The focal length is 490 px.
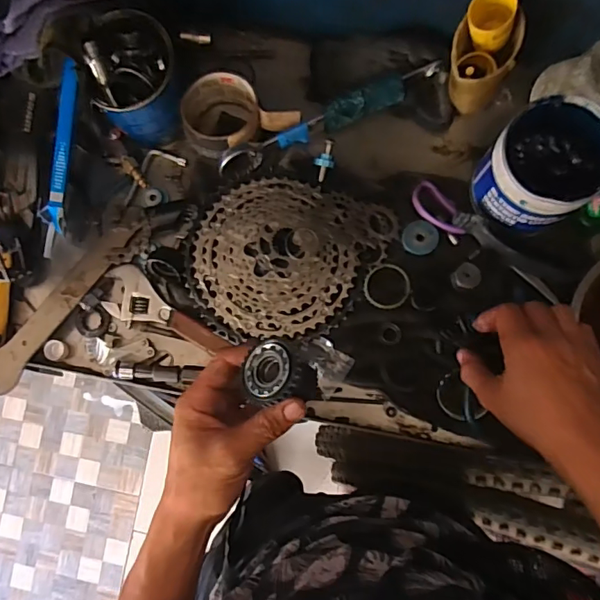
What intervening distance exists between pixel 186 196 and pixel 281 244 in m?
0.135

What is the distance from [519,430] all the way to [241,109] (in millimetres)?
455

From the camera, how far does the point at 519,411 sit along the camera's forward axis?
415 mm

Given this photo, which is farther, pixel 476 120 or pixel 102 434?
pixel 102 434

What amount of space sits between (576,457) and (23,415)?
1.431 metres

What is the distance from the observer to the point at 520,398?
0.414 m

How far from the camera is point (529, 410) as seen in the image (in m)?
0.409

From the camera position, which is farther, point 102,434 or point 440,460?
point 102,434

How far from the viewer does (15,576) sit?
1.298 meters

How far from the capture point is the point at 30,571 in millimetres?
1300

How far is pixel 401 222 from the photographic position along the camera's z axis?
56.1 cm

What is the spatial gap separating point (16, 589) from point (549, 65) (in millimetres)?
1668

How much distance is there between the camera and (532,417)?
407 millimetres

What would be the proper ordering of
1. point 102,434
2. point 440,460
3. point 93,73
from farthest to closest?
point 102,434 > point 440,460 > point 93,73

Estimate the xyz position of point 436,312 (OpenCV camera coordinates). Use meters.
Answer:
(0.141, 0.014, 0.526)

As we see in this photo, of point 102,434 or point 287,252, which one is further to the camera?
point 102,434

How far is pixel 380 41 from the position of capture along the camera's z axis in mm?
550

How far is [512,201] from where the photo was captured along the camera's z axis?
48.9cm

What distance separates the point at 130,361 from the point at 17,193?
0.229m

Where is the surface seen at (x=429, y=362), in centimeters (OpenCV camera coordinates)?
(13.4, 6.6, 52.5)

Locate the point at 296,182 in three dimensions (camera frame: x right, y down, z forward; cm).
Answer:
(-0.5, -12.8, 55.9)

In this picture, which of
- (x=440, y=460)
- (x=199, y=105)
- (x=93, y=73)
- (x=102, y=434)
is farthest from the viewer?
(x=102, y=434)

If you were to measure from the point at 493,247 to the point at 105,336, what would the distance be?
16.74 inches
